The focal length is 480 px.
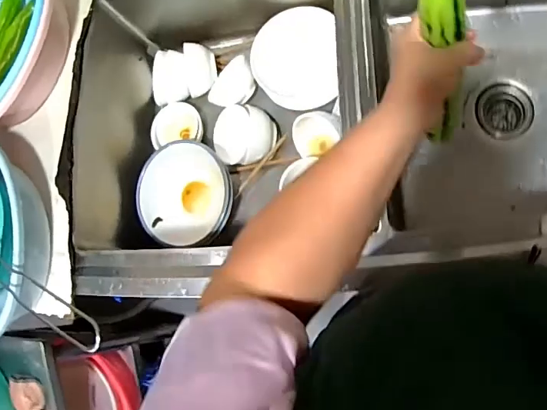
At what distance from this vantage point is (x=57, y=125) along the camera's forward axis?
738 mm

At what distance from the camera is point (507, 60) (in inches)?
31.85

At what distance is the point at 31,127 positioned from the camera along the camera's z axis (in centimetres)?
76.5

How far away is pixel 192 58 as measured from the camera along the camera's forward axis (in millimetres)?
907

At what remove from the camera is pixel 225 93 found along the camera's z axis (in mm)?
929

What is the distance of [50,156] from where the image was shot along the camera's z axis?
0.738 m

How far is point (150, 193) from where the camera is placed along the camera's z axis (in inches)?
35.82

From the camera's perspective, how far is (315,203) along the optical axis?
0.357 meters

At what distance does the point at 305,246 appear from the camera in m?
0.347
